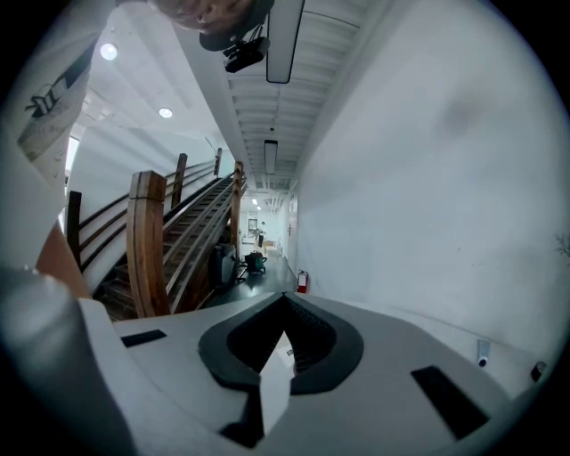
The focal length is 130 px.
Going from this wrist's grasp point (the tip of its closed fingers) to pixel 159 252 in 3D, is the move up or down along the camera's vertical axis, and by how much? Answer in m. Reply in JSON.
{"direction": "down", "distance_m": 0.104}

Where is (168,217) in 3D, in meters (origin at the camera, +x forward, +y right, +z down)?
(2.118, -2.222, -0.177)

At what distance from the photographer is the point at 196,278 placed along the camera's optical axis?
1.282 metres

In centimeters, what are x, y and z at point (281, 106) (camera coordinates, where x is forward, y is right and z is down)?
(135.5, -2.9, -151.8)

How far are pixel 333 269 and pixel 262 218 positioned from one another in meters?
3.447

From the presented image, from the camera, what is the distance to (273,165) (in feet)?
8.058

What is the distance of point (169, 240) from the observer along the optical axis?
1.565 metres

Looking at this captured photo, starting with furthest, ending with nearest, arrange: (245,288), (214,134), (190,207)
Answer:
(214,134) > (245,288) > (190,207)

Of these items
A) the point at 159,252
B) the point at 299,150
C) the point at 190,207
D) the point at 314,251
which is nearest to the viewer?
the point at 159,252

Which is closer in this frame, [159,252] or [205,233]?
[159,252]

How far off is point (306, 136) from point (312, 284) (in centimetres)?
226.4

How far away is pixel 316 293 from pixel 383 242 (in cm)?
111.9

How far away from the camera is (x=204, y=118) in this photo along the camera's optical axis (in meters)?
2.309

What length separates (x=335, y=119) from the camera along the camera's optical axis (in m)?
1.028

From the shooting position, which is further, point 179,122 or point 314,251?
point 179,122

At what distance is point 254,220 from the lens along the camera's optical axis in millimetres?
4233

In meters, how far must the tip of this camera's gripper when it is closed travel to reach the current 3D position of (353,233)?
0.885

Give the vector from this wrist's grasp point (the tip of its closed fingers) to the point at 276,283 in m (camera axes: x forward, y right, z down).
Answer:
(2.258, -0.134, 0.994)

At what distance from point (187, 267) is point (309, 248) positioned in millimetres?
1507

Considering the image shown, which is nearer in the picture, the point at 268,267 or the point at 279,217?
the point at 268,267

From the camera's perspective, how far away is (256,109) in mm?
1422

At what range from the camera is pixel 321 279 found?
134.1 cm

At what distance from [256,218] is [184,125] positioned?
3276 millimetres

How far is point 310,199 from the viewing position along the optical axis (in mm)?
1885

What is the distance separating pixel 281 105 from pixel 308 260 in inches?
82.56

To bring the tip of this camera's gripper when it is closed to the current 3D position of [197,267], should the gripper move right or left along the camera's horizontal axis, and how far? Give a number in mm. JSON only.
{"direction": "left", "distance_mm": 960}

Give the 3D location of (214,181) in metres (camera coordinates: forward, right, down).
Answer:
(4.049, -2.325, -1.520)
